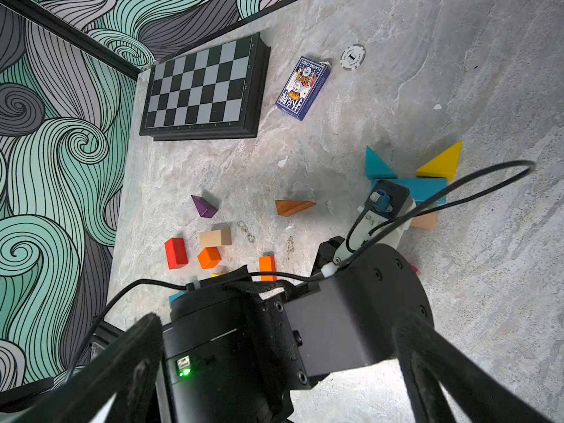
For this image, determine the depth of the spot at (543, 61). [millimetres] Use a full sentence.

The spot at (543, 61) has a depth from the camera of 285 millimetres.

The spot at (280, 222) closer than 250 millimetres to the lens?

no

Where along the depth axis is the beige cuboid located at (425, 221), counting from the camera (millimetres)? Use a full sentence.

The distance between the lens and the beige cuboid located at (425, 221) is 318 millimetres.

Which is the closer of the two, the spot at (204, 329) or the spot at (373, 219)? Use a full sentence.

In this photo, of the spot at (204, 329) and the spot at (373, 219), the one closer to the camera is the spot at (204, 329).

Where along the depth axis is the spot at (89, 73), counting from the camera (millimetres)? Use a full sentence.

Relative to the camera, the spot at (89, 73) sits at a depth of 670 millimetres.

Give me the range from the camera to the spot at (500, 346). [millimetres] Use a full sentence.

The spot at (500, 346) lies at roughly 271 millimetres from the camera.

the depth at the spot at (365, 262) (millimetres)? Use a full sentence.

The distance from the camera to the spot at (365, 262) is 149 millimetres.

